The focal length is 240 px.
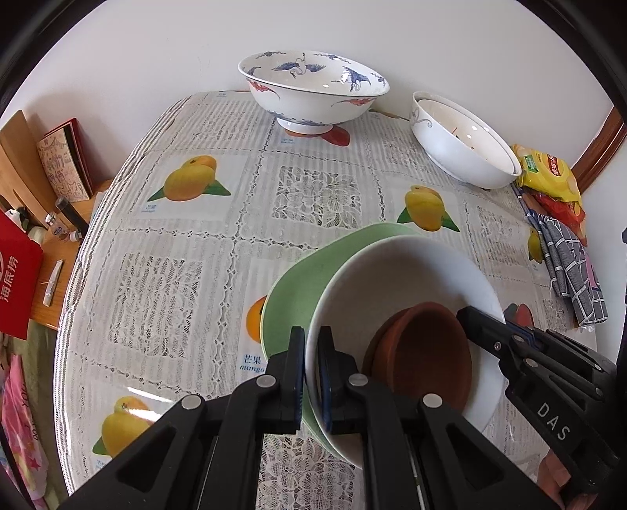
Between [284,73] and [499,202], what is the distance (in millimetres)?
381

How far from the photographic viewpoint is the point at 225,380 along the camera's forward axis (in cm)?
14.4

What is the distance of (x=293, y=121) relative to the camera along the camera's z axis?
0.23 meters

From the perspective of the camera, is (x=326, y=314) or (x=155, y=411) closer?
(x=326, y=314)

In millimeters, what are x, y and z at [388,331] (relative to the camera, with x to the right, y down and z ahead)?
(36, 27, 104)

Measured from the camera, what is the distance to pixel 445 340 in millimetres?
117

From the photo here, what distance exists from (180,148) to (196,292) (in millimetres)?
186

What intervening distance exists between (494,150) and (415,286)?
35.7 centimetres

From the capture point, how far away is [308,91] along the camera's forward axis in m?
0.17

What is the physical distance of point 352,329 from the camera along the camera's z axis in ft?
0.39

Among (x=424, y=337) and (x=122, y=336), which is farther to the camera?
(x=122, y=336)

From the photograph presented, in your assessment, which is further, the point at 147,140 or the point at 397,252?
the point at 147,140

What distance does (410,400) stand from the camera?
7.1 cm

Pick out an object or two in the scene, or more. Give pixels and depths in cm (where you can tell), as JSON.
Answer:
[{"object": "white bowl", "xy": [411, 274], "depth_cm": 12.7}, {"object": "brown dish", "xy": [427, 353], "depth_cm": 11.8}, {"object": "green plate", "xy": [298, 286], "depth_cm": 13.3}, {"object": "checked cloth", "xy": [572, 266]}, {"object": "blue-and-white crane bowl", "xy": [313, 90]}]

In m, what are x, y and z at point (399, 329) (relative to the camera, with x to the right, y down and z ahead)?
(0.040, 0.025, 0.101)

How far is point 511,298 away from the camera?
0.21 meters

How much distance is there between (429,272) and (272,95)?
214 mm

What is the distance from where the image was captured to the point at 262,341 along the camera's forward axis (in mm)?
116
